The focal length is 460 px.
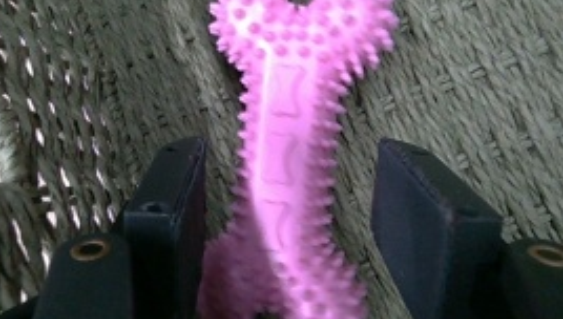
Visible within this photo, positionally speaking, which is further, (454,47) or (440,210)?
(454,47)

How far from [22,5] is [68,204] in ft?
0.208

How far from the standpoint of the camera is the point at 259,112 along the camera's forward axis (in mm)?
139

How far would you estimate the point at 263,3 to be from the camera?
0.137 meters

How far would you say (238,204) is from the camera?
0.468ft

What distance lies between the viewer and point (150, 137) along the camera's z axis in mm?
172

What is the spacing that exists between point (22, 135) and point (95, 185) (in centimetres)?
3.2

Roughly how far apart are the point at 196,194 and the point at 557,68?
132mm

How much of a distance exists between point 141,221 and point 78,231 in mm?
63

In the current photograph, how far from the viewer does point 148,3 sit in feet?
0.556

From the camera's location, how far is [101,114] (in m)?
0.160

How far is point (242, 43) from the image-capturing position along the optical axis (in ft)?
0.455

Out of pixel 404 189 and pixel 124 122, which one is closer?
pixel 404 189

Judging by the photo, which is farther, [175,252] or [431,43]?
[431,43]

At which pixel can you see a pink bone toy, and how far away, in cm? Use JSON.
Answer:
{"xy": [288, 147], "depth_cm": 13.7}

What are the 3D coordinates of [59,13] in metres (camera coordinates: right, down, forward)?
(-0.079, -0.052, 0.154)

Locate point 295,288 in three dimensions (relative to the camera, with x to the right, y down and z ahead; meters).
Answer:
(0.004, 0.038, 0.138)

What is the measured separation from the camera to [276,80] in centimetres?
13.8
